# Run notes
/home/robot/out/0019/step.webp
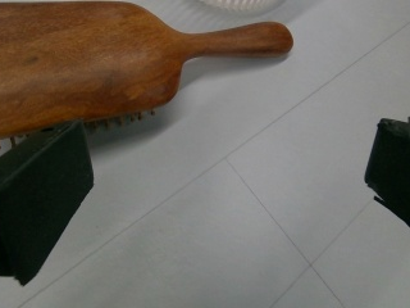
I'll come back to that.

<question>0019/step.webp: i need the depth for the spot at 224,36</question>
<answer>~20.4 cm</answer>
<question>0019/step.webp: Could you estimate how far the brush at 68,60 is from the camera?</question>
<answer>~15.2 cm</answer>
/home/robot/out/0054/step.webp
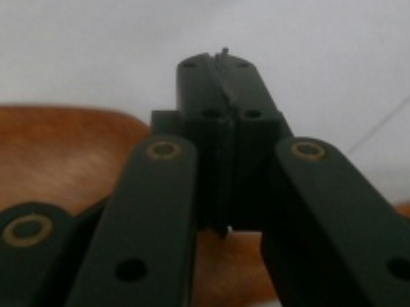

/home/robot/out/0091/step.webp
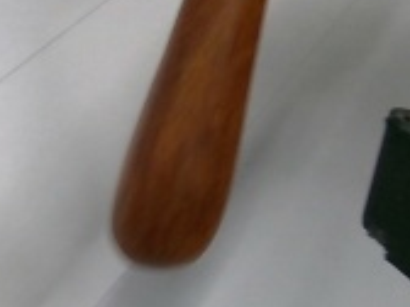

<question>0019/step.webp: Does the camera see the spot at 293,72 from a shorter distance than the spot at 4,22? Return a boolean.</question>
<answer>false</answer>
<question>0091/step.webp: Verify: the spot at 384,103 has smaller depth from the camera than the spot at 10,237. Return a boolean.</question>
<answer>false</answer>
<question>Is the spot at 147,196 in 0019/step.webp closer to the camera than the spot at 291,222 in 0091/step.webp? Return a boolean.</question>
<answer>true</answer>
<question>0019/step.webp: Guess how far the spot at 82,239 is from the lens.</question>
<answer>~16.6 cm</answer>
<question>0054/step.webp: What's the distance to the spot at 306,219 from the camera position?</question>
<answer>~6.8 cm</answer>
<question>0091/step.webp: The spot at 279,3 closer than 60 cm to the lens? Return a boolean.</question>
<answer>true</answer>
